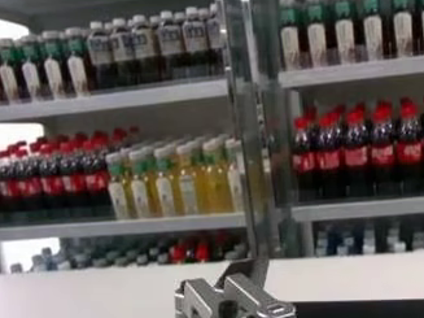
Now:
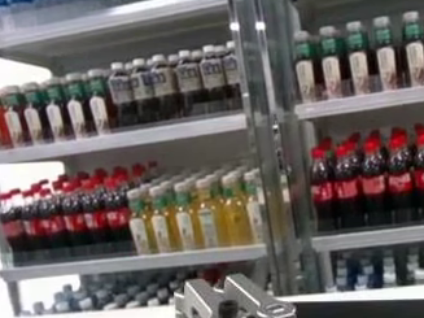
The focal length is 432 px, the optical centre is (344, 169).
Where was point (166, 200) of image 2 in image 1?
[146, 165]
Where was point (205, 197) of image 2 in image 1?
[185, 164]
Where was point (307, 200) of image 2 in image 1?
[289, 170]
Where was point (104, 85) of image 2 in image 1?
[83, 44]
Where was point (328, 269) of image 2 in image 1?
[309, 239]
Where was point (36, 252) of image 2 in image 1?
[13, 214]
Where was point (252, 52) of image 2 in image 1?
[235, 17]
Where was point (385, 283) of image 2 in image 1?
[365, 254]
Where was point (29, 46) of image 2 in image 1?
[4, 0]
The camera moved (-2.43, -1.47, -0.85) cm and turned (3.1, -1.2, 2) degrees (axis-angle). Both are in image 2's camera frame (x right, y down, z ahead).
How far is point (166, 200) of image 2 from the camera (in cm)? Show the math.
Same point in image 1: (146, 165)
Lens distortion: small
With the camera's turn undone = (146, 165) rotated by (-3.1, 1.2, -2) degrees = (157, 195)
Shift in x = 157 - 166 = -9 px, too small to triangulate
Depth by eye: about 125.2 cm
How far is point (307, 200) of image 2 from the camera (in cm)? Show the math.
Same point in image 1: (289, 170)
Lens distortion: small
With the camera's turn undone = (289, 170) rotated by (-3.1, 1.2, -2) degrees = (299, 195)
Shift in x = 299 - 307 = -8 px, too small to triangulate
Depth by eye: about 119.6 cm
